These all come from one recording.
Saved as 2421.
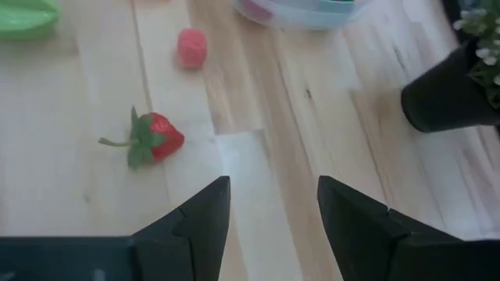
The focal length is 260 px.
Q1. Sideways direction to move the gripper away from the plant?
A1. Left.

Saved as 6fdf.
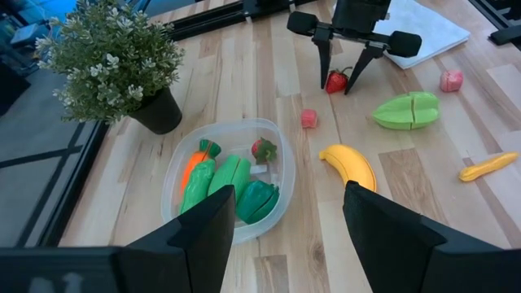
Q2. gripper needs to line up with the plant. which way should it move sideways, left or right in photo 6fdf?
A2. Left.

